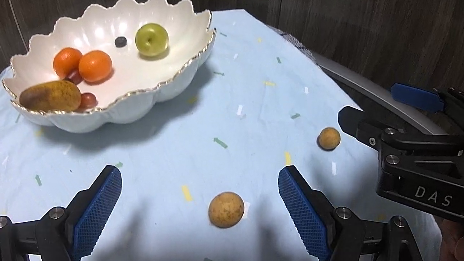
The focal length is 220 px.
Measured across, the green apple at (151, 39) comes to 0.046 metres.
